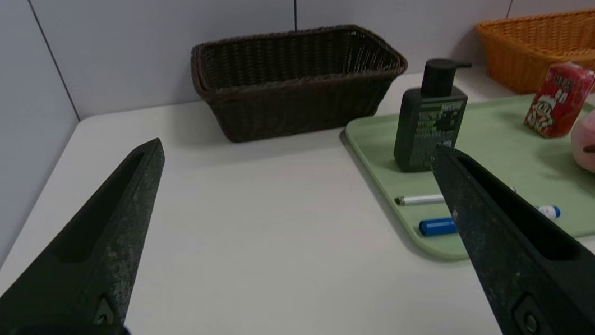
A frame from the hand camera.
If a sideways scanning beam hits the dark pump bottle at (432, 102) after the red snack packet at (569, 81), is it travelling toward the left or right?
left
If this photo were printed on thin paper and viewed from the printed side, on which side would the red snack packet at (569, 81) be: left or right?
right
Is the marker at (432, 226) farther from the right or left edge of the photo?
left
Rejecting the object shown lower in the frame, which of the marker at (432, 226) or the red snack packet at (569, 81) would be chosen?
the red snack packet
